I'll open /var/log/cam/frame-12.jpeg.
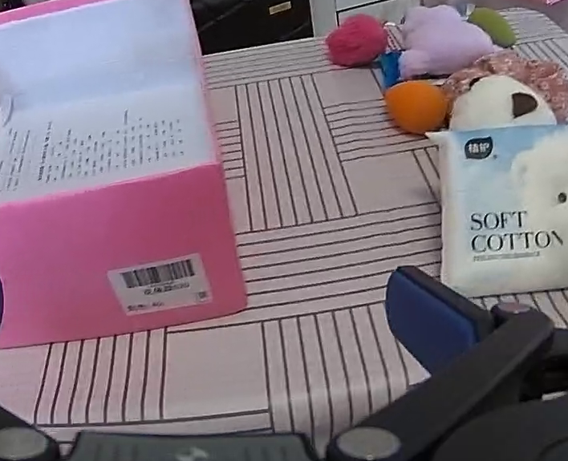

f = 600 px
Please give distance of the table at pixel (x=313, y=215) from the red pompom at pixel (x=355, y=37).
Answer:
20.5 centimetres
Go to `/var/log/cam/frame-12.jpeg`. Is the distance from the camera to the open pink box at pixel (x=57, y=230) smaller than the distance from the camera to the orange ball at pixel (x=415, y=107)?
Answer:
yes
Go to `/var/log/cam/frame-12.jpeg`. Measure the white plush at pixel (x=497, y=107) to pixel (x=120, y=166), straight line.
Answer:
28.1 centimetres
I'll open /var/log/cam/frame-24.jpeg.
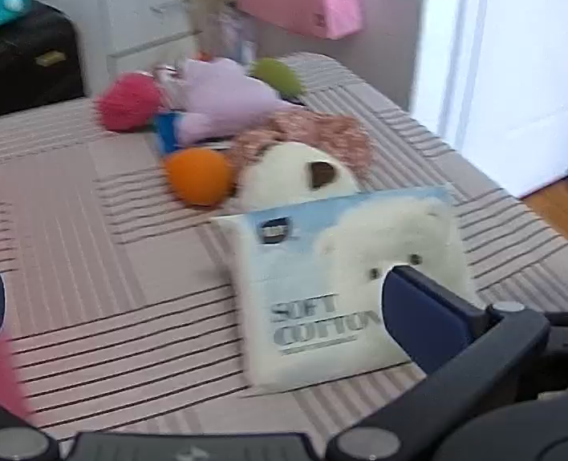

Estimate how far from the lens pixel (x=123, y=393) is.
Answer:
30.2 centimetres
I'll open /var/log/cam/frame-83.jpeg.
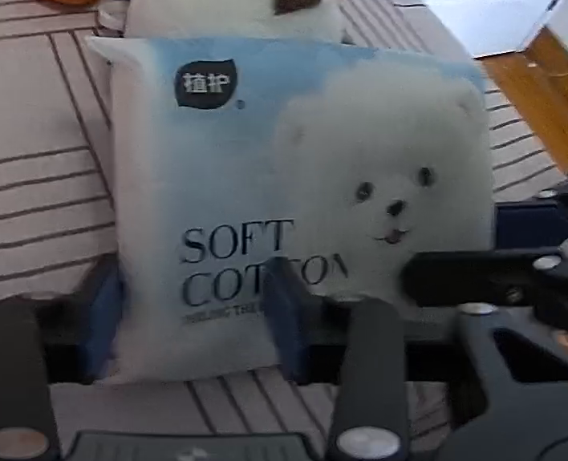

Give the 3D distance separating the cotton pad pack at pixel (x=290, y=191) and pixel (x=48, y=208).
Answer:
8.0 centimetres
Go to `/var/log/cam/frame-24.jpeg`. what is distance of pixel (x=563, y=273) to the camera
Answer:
38.0 centimetres
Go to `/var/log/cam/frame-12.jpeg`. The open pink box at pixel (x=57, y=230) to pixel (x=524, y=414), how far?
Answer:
24.9 centimetres
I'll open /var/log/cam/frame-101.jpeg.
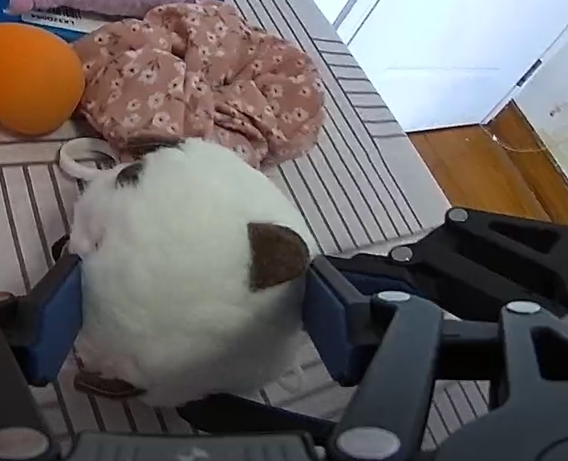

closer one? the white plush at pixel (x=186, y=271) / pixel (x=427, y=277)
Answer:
the white plush at pixel (x=186, y=271)
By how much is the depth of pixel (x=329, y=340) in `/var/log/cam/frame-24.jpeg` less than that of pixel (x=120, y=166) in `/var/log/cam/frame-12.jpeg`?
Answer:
14.5 centimetres
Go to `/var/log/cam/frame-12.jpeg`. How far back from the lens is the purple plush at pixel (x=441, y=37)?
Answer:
47.3 centimetres
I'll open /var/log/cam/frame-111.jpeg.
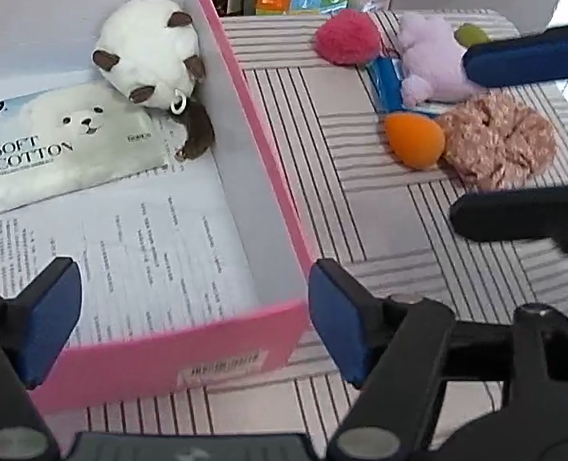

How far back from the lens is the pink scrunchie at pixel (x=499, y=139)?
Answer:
46.1 centimetres
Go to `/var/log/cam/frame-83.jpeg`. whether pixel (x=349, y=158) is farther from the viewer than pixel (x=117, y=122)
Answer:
yes
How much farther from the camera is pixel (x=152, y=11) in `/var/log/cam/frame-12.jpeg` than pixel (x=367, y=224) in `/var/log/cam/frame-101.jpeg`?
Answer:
19.7 centimetres
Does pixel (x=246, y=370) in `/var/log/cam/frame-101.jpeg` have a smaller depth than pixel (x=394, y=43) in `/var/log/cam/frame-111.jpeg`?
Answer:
yes
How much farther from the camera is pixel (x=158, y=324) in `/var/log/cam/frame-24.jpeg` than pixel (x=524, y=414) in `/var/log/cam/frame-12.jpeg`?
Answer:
27.1 centimetres
